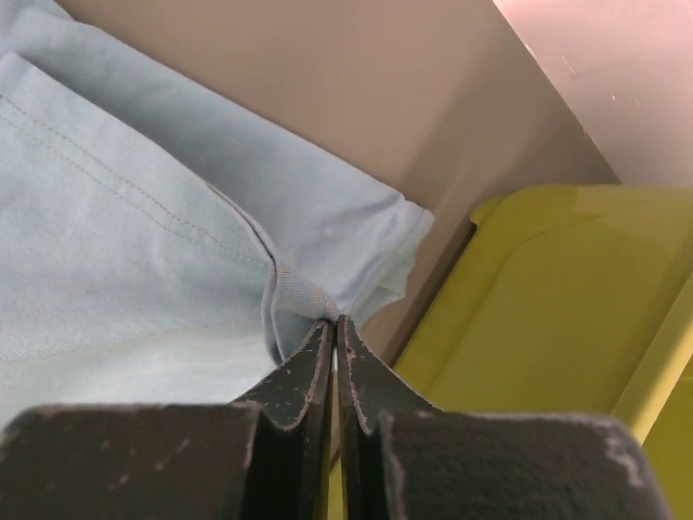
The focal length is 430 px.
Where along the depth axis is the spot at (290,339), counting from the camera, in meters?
0.145 meters

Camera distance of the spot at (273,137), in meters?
0.228 meters

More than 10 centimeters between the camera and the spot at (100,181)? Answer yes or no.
yes

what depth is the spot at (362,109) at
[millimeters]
252 millimeters

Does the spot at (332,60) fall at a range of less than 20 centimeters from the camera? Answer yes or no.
no

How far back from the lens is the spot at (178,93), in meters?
0.202 meters

